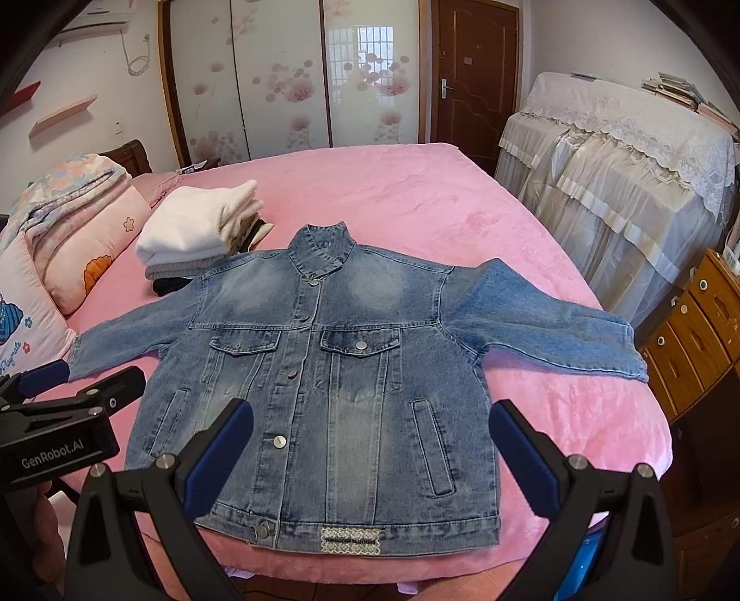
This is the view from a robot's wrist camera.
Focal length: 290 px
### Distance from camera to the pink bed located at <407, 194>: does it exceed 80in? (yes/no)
No.

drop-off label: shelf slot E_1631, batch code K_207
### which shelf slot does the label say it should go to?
E_1631

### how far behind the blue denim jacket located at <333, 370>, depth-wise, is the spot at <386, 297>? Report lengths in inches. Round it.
~4in.

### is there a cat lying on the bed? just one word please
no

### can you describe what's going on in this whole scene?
it's a bedroom seen from behind a pair of black and blue gripper jaws, with clothing laid out on a big bed with a pink cover. pillows and a pile of fabric sit on the left, and a lace-covered piece of furniture stands on the right. at the back there are sliding panels with a flower pattern and a brown door.

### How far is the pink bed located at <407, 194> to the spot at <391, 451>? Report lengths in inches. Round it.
~30in.

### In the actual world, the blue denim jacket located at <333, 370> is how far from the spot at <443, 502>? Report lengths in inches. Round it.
~9in.

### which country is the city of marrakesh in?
morocco

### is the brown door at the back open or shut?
shut

